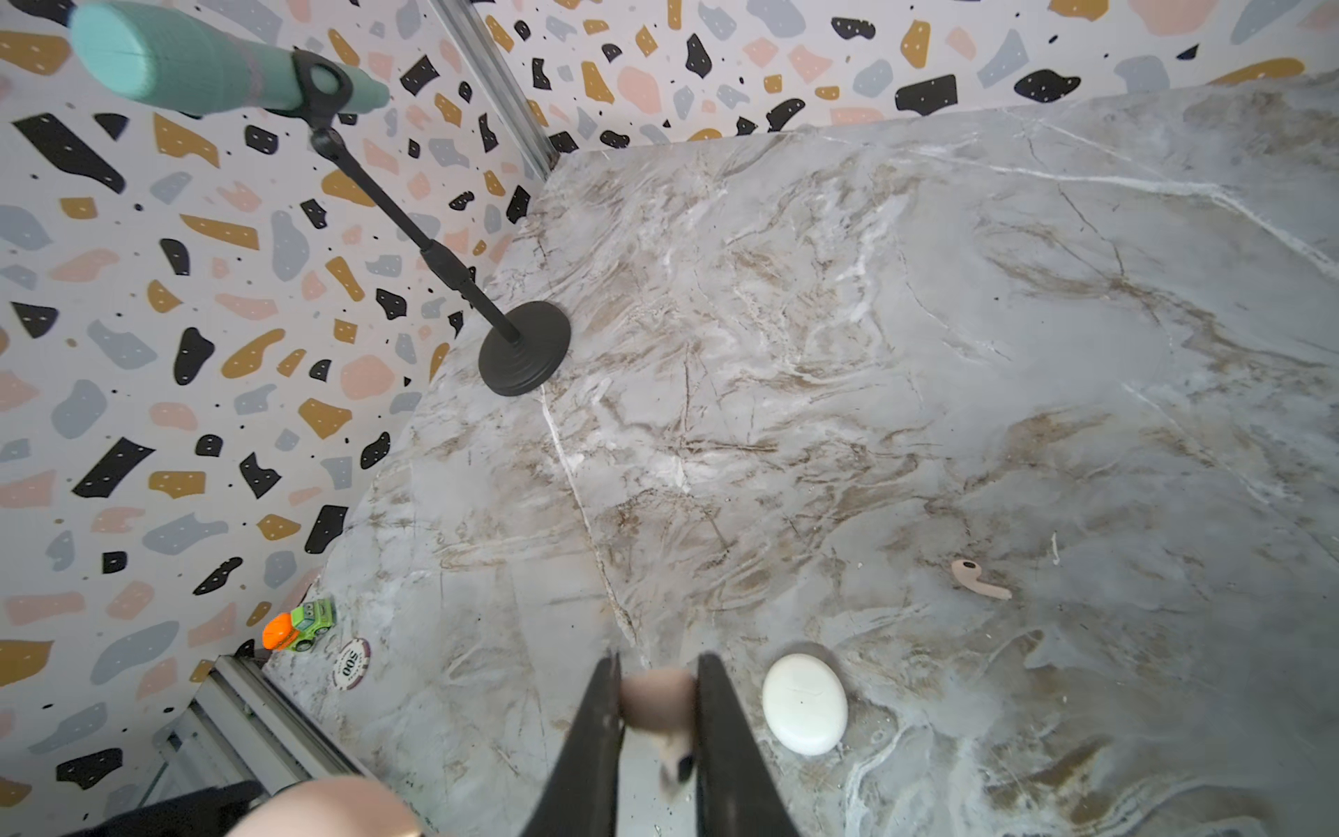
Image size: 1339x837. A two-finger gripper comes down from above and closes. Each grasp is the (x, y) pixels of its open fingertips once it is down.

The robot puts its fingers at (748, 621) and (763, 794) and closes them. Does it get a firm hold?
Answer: No

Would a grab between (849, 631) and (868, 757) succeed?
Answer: No

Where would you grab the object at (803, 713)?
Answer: [[800, 637], [812, 776]]

